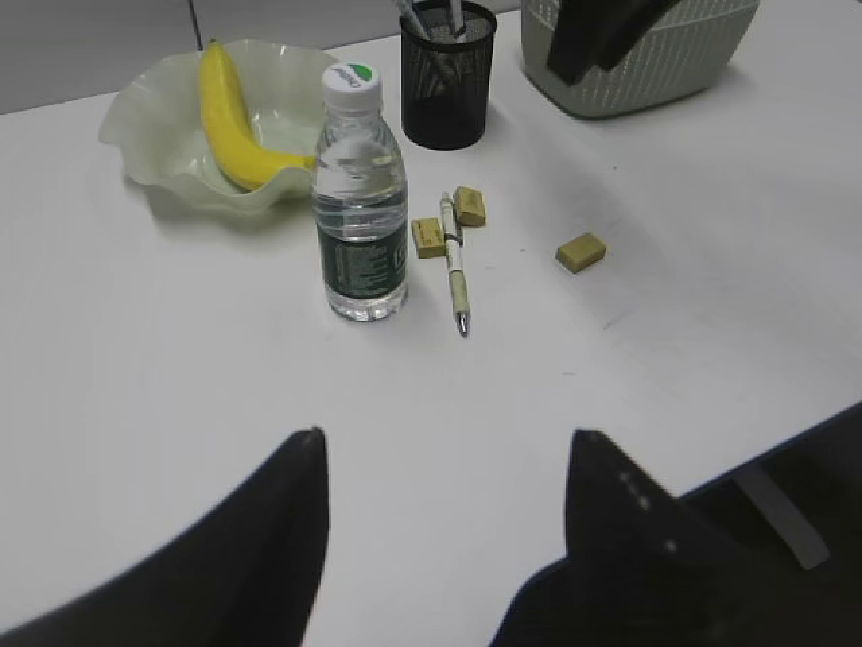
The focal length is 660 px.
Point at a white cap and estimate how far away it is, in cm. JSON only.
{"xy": [352, 84], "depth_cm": 34.2}
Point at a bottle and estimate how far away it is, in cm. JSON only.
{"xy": [360, 181], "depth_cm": 36.9}
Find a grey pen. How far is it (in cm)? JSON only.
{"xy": [447, 209], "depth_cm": 52.7}
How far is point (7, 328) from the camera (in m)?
0.440
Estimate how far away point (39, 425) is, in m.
0.392
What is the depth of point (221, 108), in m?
0.549
